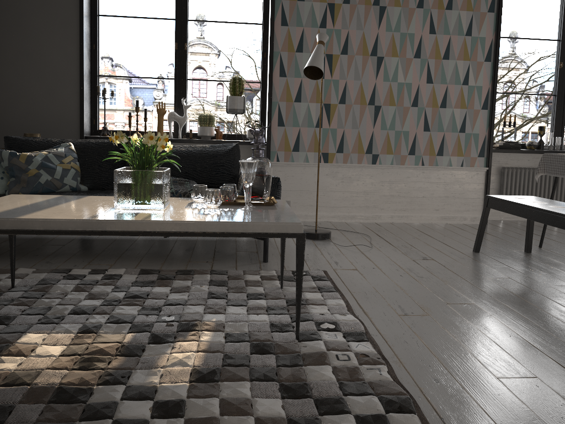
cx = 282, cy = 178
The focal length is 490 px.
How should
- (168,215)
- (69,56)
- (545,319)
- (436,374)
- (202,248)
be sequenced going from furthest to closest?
(69,56)
(202,248)
(545,319)
(168,215)
(436,374)

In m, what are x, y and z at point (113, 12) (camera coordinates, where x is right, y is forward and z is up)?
(-11.77, 33.97, 11.52)

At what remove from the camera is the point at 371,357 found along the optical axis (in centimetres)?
185

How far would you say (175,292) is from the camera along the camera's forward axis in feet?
8.49

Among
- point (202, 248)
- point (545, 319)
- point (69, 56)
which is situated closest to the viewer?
point (545, 319)

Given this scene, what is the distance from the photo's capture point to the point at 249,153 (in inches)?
203

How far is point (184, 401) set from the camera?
1.52m

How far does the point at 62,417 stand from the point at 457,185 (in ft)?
14.7

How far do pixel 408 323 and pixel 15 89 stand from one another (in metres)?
4.16

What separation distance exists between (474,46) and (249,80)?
102 ft

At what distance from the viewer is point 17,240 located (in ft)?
12.1

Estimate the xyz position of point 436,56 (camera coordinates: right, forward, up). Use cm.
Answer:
(156, 496, 124)

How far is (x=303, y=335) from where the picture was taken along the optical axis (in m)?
2.05

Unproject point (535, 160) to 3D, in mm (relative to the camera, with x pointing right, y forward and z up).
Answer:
(2829, 5459, 204)

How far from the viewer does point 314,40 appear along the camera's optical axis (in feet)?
15.8

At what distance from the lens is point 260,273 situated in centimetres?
299

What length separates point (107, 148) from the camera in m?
3.67

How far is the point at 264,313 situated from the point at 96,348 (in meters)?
0.77

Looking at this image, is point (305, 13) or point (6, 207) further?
point (305, 13)

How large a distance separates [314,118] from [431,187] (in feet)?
4.66

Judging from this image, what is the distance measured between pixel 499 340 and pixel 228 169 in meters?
2.27

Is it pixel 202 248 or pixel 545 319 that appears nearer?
pixel 545 319

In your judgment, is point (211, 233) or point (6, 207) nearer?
point (211, 233)
